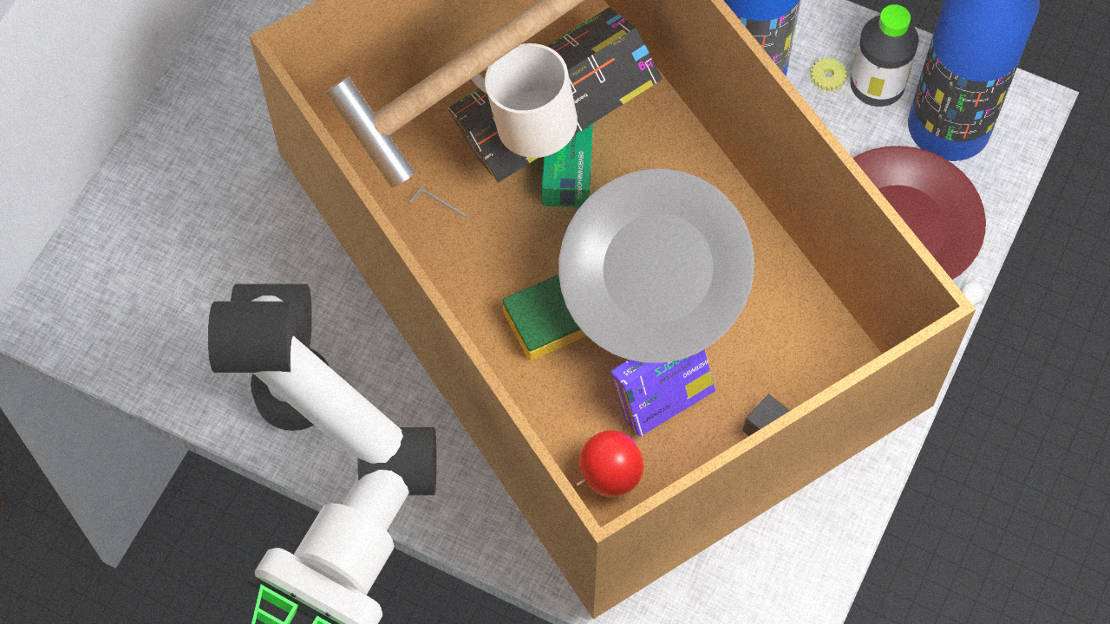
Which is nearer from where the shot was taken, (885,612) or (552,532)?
(552,532)

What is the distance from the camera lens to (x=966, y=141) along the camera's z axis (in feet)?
6.642

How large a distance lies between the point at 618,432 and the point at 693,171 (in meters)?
0.327

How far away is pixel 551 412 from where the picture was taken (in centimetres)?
193.6

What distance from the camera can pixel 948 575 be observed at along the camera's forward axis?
2.591 meters

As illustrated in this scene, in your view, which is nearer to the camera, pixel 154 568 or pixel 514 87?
pixel 514 87

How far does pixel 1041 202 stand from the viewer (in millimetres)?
2831

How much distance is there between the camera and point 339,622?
1.686m

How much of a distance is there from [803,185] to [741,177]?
14.1 cm

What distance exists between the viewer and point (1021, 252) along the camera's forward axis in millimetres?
2796

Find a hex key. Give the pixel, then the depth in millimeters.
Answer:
(436, 198), 2035 millimeters

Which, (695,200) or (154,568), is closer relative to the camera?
(695,200)

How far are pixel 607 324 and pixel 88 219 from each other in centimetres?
55.9

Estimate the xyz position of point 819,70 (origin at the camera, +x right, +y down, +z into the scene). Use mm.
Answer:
(281, -257, 2099)

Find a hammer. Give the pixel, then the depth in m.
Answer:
(434, 87), 1.867 m

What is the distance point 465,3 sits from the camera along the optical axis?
202.0cm

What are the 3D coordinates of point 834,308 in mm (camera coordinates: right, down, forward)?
(281, -3, 1983)

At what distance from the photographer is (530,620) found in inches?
101.03

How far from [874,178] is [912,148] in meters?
0.050
